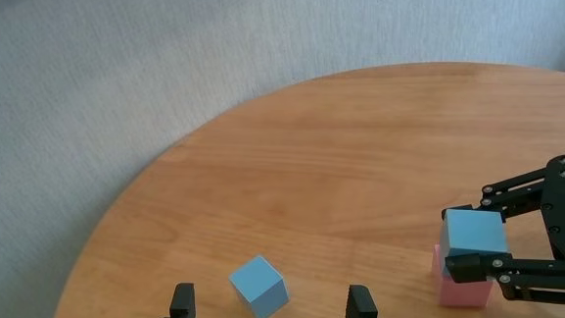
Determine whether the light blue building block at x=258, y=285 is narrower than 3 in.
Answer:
Yes.
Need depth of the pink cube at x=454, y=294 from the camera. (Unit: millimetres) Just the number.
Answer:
252
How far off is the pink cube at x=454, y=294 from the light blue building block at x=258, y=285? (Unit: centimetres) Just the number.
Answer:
13.1
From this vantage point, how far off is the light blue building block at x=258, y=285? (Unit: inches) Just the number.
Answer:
10.9
